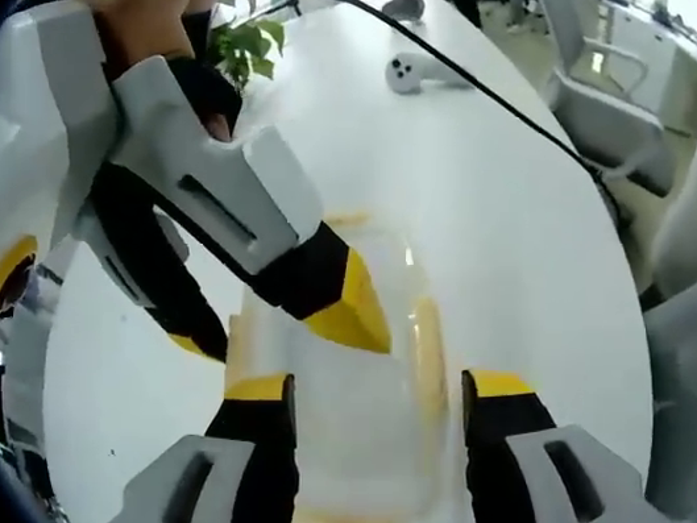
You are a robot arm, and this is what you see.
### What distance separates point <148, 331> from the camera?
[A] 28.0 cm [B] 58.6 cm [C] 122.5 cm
A

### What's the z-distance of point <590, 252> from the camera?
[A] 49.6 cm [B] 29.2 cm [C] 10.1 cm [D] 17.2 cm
D

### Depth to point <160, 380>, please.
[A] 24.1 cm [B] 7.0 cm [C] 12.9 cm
A

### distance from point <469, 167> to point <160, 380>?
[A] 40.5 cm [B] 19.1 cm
A

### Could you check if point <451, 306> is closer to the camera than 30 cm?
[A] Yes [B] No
A

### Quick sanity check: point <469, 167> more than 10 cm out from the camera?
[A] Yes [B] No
A

